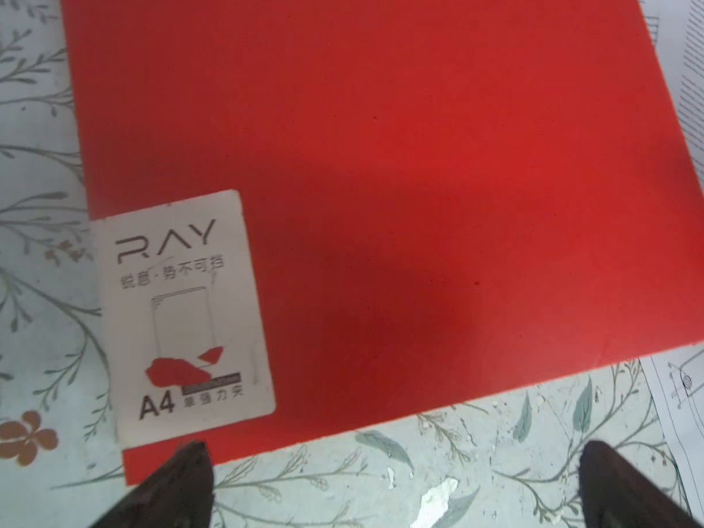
How far are the tips of the gripper jaws from the white label seen at x=185, y=308? Reply in plain English.
Answer: About 97 mm.
